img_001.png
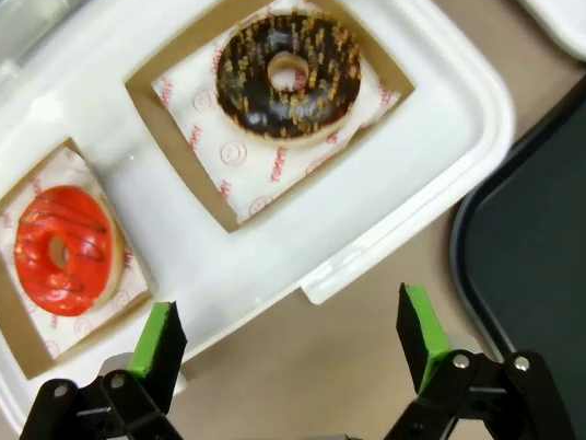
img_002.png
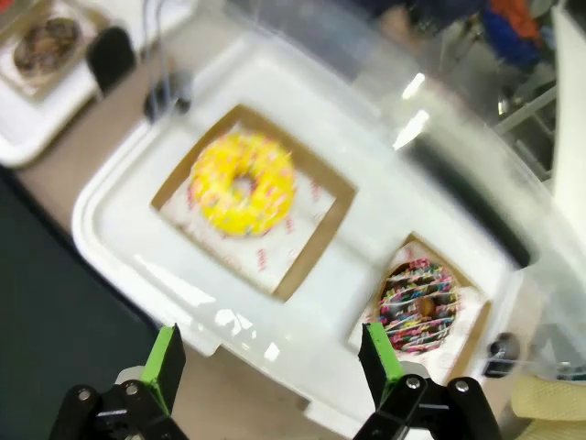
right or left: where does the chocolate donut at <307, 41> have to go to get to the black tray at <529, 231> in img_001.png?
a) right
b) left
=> a
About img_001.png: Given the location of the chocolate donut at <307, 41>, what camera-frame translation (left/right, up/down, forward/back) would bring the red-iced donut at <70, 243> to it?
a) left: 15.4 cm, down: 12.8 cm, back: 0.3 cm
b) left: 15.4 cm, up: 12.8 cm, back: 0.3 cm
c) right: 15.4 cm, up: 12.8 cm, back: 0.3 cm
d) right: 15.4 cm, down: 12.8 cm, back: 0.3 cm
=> c
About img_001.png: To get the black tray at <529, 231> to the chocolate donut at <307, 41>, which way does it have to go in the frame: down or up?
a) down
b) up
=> b
